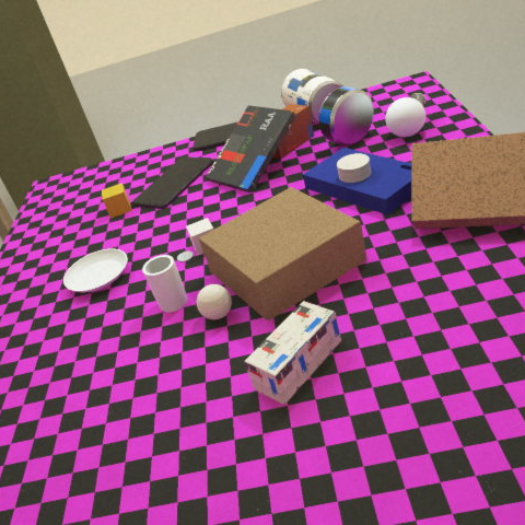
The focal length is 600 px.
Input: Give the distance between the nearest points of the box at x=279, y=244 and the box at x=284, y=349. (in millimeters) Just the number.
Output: 45
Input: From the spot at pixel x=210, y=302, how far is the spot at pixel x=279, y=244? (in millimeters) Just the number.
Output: 101
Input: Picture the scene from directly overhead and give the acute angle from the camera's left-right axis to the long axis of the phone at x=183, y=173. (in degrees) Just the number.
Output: 61
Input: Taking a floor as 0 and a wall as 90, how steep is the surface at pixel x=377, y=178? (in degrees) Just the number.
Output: 0
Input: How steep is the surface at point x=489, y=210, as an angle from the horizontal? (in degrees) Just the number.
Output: 39
